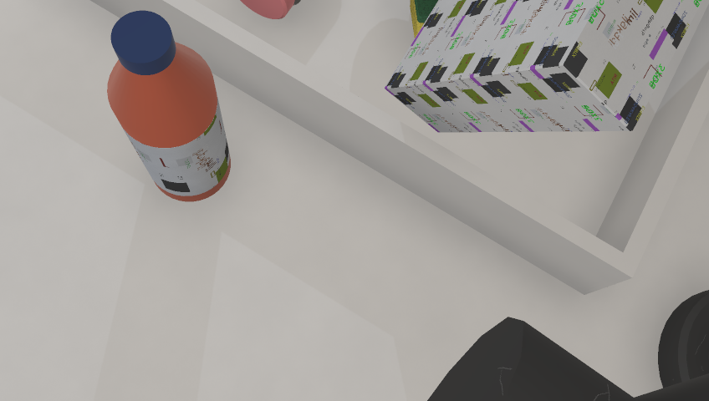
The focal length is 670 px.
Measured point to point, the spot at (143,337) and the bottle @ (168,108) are 18.9 cm apart.
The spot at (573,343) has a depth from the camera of 50.7 cm.
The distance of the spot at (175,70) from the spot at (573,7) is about 21.0 cm.
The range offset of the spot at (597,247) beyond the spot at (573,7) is 11.4 cm.
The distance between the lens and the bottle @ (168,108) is 36.9 cm.
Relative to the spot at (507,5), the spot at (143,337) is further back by 7.8 cm.
